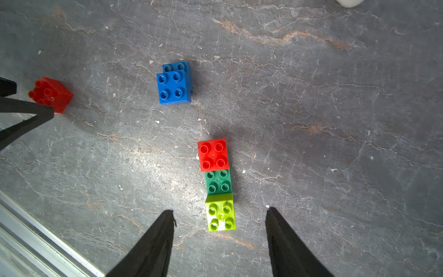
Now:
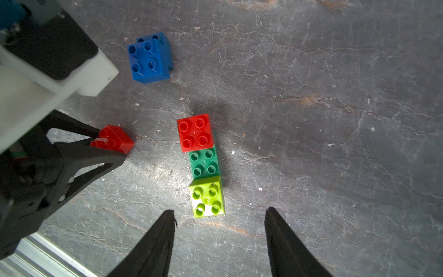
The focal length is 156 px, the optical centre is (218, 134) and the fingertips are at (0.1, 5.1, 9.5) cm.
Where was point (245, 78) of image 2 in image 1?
[258, 105]
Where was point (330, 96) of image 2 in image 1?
[334, 126]
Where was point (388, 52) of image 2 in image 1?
[387, 90]
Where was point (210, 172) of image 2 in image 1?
[223, 189]
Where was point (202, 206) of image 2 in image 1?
[216, 221]
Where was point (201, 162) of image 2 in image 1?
[216, 179]
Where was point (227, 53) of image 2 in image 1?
[243, 82]
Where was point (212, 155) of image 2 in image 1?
[226, 174]
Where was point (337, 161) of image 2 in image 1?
[338, 184]
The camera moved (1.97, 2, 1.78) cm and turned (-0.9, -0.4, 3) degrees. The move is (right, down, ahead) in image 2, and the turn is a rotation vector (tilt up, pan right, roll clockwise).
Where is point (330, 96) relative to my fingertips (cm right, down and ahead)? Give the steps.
Same point in image 1: (334, 126)
Lens distortion: small, but non-square pixels can throw off triangulation
Depth by eye ≈ 17.7 cm
Right of the camera ≈ 12.8 cm
Down from the camera ≈ -4.0 cm
Offset = (right, down, depth) - fingertips = (12.8, -4.0, 17.7) - (0.1, 5.1, 9.5) = (12.7, -9.1, 8.2) cm
If I closed now, would that point be between the fingertips? no
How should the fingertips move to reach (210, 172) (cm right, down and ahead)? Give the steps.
Same point in image 1: (223, 189)
Lens distortion: small
With the camera's turn undone = (223, 189) rotated by (0.9, 0.4, -3) degrees = (227, 186)
Shift in x = 227 - 210 = 17 px
Pixels from centre = 227 - 218 = 9 px
Depth = (focal length × move right - pixels from centre × move ahead) / shift = (156 × 1.97 - 9 × 1.78) / 17 = (307.32 - 16.02) / 17 = 291.3 / 17 = 17.1 cm
Right of the camera ≈ -0.9 cm
Down from the camera ≈ 3.9 cm
Offset = (right, down, depth) - fingertips = (-0.9, 3.9, 17.1) - (0.1, 5.1, 9.5) = (-1.0, -1.2, 7.6) cm
If I closed now, would that point be between the fingertips? no
